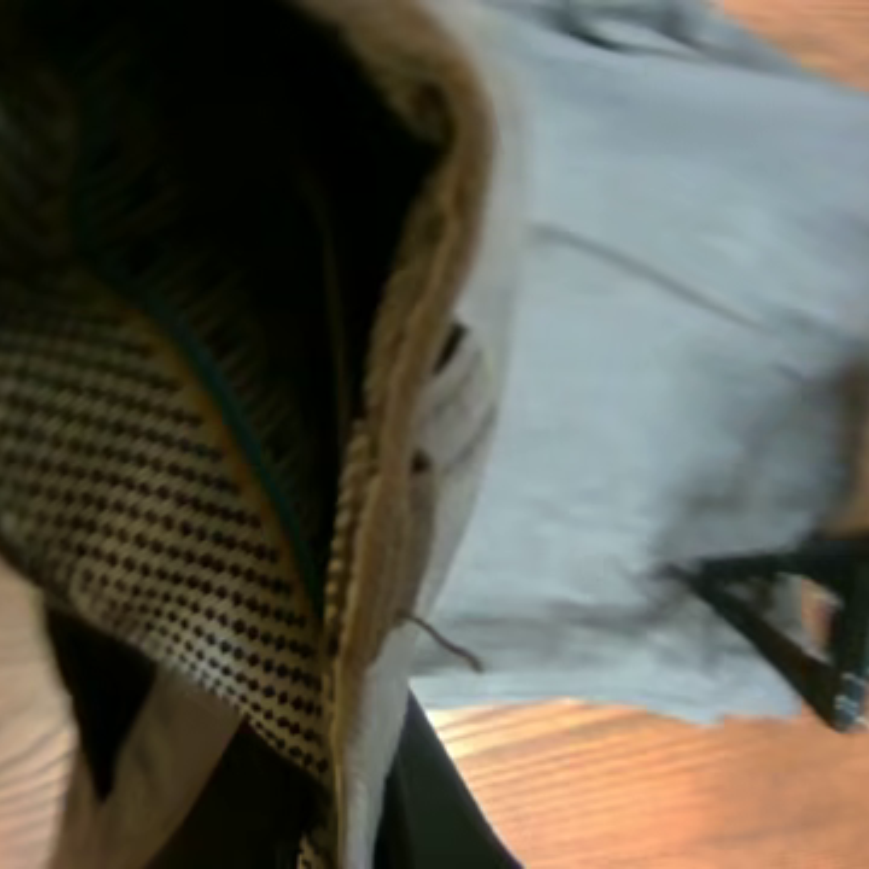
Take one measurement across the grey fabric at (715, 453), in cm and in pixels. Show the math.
True size ≈ 31.2 cm
Edge pixels: (683, 715), (767, 47)
Apparent size = √((767 - 683)² + (715 - 47)²) = 673 px
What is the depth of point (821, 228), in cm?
33.8
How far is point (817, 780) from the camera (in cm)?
42.5
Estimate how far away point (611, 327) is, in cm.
33.4
